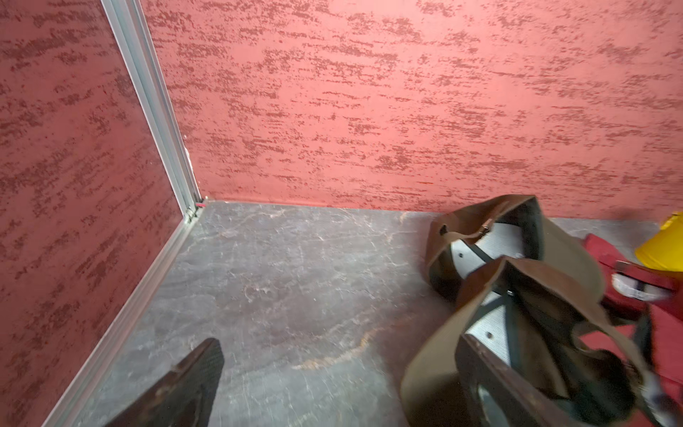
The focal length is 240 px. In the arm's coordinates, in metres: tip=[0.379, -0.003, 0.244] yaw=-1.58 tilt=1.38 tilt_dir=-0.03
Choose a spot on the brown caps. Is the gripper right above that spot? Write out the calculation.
Brown caps: pixel (517, 295)
Going straight down, the gripper lands: below the picture
Offset right in the picture: about 0.272 m
Offset up in the picture: about 0.156 m
Picture right, in the arm's axes = (cos(yaw), sin(yaw)) = (cos(-1.58), sin(-1.58)) = (-0.009, -1.000)
Picture up, in the arm's axes = (-sin(yaw), cos(yaw)) = (1.000, -0.009)
Move = offset right * picture right + offset up * picture up = 0.272 * (-0.009, -1.000) + 0.156 * (1.000, -0.009) = (0.154, -0.273) m
Target = tip + move = (0.379, -0.003) + (0.154, -0.273) = (0.533, -0.276) m
Distance to move = sqrt(0.154^2 + (-0.273)^2) = 0.313 m
Lined up (within 0.02 m)? 0.313 >= 0.02, so no
